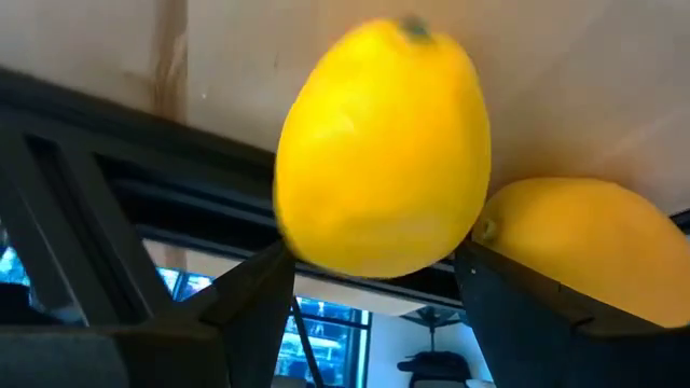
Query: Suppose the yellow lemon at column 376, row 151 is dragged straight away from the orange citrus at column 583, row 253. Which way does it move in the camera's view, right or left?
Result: left
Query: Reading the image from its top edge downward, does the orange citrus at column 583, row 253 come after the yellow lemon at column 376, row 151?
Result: yes
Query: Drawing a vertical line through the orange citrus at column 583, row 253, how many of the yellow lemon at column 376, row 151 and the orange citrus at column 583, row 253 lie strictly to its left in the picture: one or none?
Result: one
